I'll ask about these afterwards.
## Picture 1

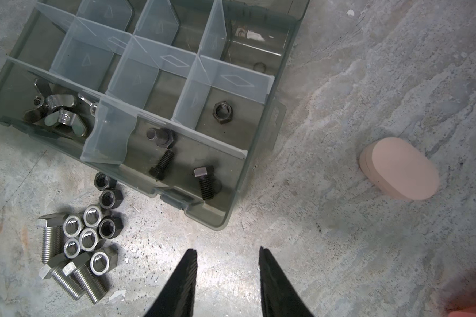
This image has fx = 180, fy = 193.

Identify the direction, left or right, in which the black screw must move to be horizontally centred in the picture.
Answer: right
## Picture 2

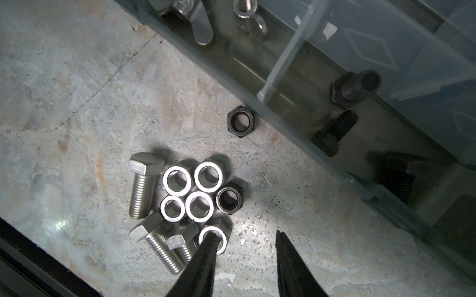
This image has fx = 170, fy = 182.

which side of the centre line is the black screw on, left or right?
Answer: right
